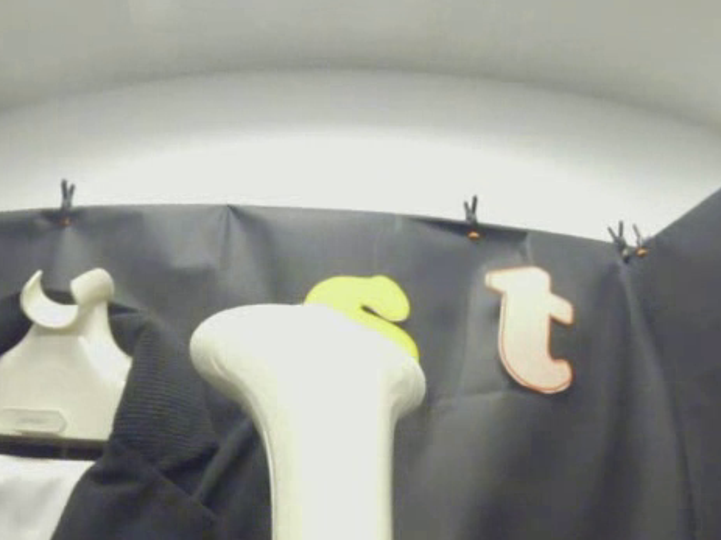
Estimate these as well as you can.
Checking the spot at (186, 50) against the spot at (634, 441), the farther from the camera turns out to be the spot at (186, 50).
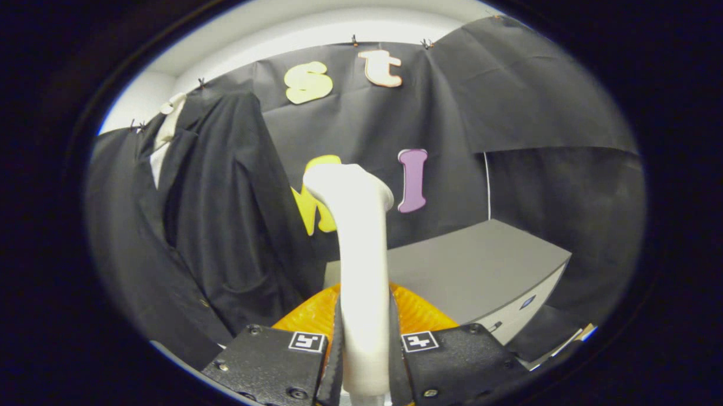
Checking the grey-topped cabinet at (469, 271) against the dark jacket at (210, 230), the farther from the camera turns out to be the grey-topped cabinet.
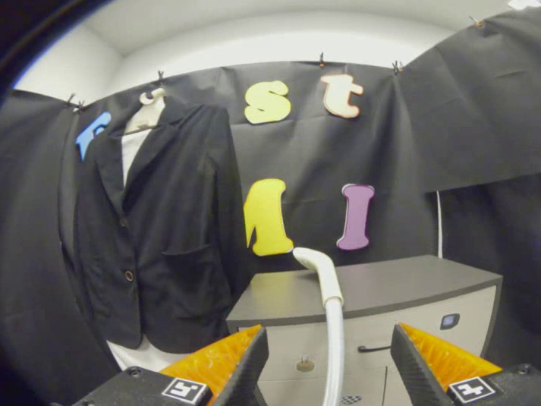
Checking the dark handle at (368, 350) against the grey cabinet at (371, 290), the farther from the camera turns out to be the grey cabinet.
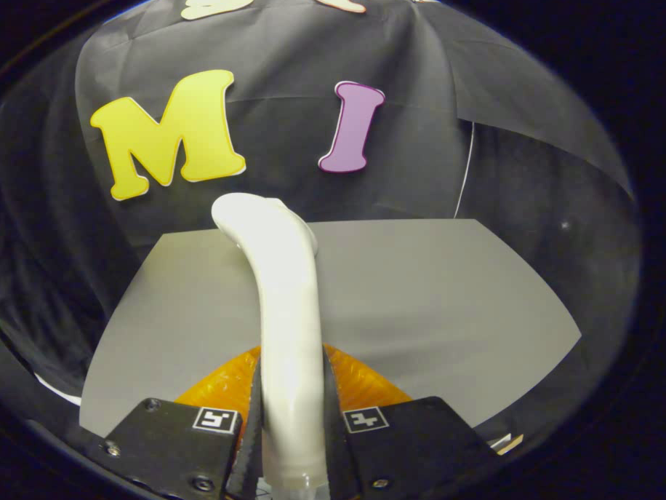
Checking the spot at (398, 188) against the spot at (383, 107), the farther from the camera turns out to be the spot at (398, 188).
